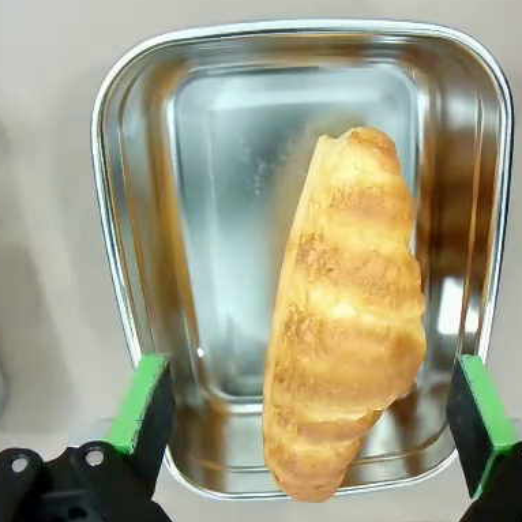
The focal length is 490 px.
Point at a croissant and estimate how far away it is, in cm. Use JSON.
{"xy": [345, 355], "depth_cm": 14.8}
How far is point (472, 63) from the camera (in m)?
0.139
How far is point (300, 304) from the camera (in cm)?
15.2
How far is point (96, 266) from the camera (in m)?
0.207
